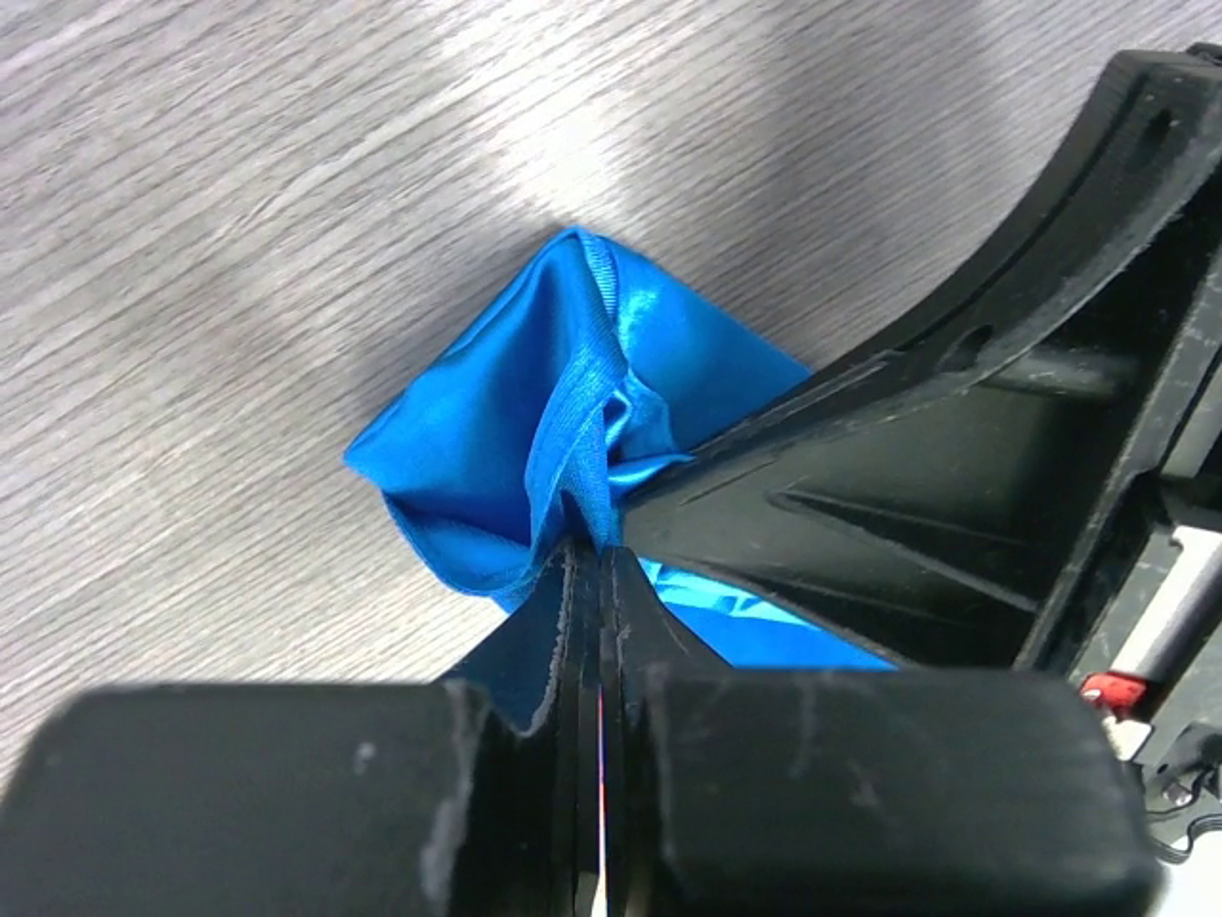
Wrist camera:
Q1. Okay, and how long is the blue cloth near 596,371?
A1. 8.0 centimetres.

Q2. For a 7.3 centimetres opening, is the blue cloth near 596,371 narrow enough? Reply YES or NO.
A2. YES.

